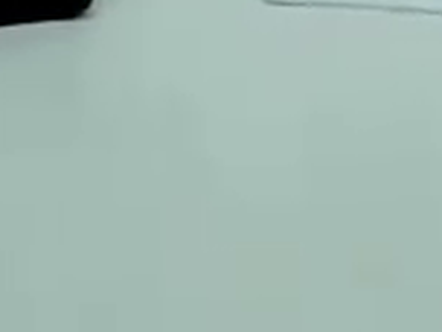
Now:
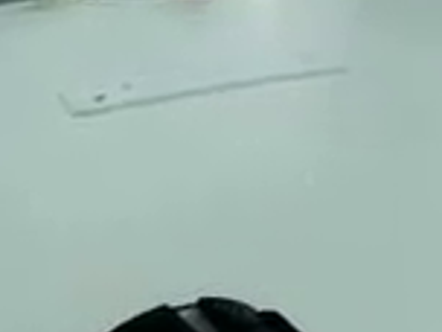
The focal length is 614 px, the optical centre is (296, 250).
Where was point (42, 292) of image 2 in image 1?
[191, 206]
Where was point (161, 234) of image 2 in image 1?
[341, 169]
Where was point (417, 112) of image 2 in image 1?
out of view
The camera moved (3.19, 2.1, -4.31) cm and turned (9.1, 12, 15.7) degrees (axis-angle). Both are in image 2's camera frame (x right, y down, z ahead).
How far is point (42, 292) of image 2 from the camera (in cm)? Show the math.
Same point in image 1: (191, 206)
Lens distortion: too large to triangulate
Estimated depth ≈ 29.8 cm
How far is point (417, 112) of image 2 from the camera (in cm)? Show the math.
Same point in image 1: out of view, so can't triangulate
Estimated depth ≈ 57.0 cm
